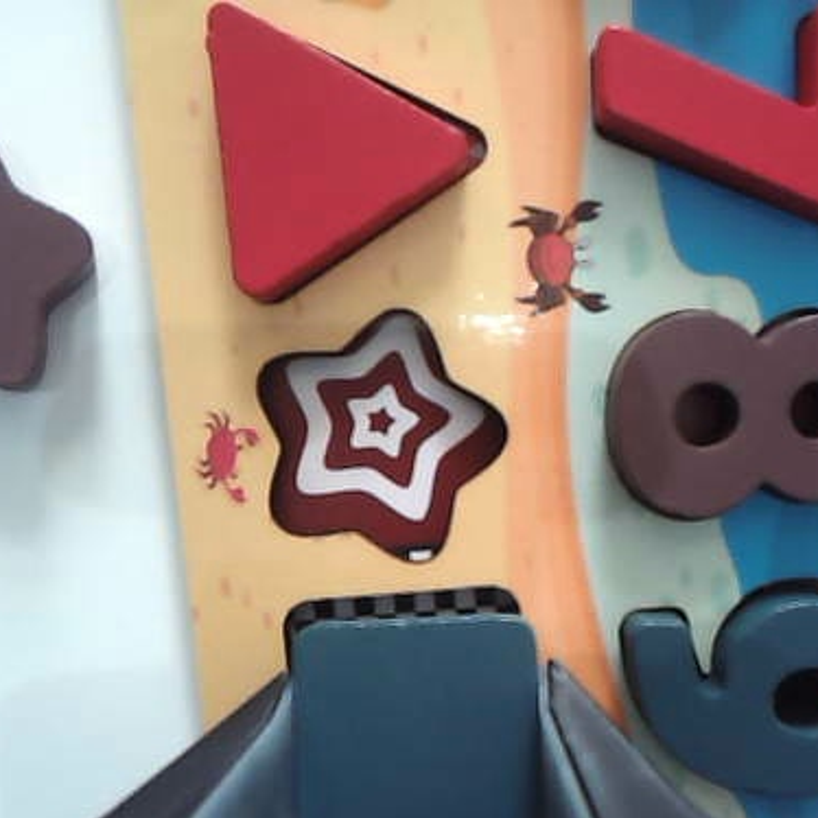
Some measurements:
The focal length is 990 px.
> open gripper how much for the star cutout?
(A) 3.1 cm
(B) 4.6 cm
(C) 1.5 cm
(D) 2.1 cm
(A)
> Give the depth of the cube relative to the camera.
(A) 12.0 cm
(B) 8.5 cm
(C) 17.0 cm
(A)
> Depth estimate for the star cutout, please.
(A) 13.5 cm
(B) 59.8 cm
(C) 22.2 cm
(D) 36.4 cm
(A)
